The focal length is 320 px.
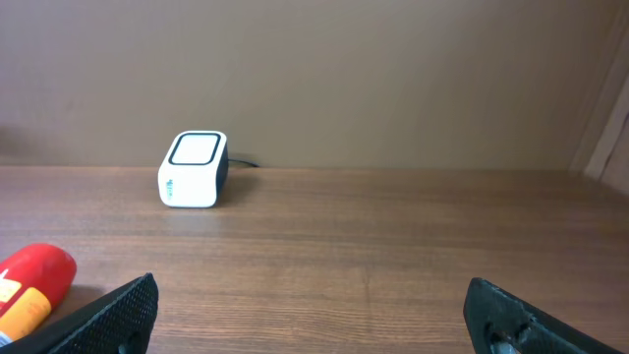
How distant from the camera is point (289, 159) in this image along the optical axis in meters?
0.64

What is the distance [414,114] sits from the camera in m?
0.60

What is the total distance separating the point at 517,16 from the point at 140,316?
2.182 ft

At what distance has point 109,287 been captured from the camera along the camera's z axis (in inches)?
13.52

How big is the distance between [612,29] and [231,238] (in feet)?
2.33

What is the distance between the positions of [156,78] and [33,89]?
232 millimetres

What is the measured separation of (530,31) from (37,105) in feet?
2.94

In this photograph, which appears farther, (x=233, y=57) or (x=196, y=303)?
(x=233, y=57)

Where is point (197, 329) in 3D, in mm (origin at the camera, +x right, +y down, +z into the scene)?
(-107, 144, 296)

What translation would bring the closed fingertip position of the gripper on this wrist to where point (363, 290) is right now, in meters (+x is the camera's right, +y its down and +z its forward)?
(0.056, 0.089, 0.249)

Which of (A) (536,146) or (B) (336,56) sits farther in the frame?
(A) (536,146)

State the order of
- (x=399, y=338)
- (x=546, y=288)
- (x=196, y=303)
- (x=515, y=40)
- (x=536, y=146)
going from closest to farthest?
(x=399, y=338)
(x=196, y=303)
(x=546, y=288)
(x=515, y=40)
(x=536, y=146)

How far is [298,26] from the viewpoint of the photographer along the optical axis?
1.755ft

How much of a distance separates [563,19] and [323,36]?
40.4cm

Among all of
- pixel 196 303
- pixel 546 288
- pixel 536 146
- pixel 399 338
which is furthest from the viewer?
pixel 536 146

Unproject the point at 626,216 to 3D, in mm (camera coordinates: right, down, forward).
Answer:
(490, 64, 492)

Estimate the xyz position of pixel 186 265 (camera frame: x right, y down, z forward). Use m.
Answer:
(-0.149, 0.106, 0.377)

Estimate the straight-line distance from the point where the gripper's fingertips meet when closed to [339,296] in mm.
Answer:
260

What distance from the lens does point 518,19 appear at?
0.53m

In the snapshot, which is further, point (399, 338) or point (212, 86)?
point (212, 86)

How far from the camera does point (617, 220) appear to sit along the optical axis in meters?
0.48

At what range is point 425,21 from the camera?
20.94 inches

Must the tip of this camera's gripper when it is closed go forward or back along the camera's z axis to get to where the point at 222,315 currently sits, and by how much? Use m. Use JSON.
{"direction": "forward", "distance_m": 0.217}

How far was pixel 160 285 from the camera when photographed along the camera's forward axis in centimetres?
34.7

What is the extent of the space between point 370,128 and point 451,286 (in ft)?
1.11

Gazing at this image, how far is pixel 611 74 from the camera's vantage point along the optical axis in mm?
569

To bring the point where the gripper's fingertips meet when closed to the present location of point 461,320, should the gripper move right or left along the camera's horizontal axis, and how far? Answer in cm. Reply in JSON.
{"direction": "right", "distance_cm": 14.7}
